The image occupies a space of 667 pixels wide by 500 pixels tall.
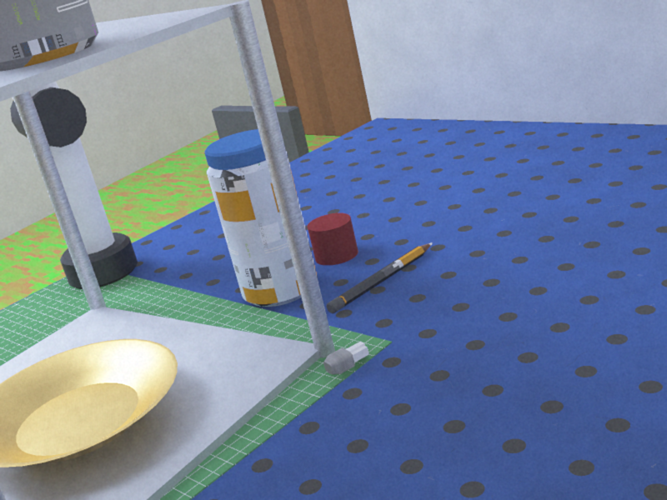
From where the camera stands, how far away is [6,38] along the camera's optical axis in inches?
19.66

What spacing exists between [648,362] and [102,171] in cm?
381.2

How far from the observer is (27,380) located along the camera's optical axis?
0.70m

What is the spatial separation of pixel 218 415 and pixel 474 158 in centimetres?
54.4

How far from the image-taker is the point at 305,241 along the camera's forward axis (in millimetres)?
648

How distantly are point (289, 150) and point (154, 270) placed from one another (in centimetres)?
128.5

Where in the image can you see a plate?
(81, 399)

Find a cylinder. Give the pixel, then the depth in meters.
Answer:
[333,239], 0.837 meters

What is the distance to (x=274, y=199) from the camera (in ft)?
2.46

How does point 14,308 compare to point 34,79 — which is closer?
point 34,79

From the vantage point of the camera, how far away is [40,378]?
2.319ft

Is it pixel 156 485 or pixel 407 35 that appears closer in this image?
pixel 156 485

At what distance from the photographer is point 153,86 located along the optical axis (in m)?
4.36

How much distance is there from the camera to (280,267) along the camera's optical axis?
0.77 meters

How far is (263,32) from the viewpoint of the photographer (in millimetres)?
4982

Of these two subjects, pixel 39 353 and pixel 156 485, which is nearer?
pixel 156 485

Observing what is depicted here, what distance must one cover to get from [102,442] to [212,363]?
12.7cm

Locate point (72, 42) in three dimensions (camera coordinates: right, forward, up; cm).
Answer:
(-15.4, 51.4, 12.3)

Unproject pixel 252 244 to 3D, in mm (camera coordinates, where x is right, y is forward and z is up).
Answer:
(-71, 760, 5)
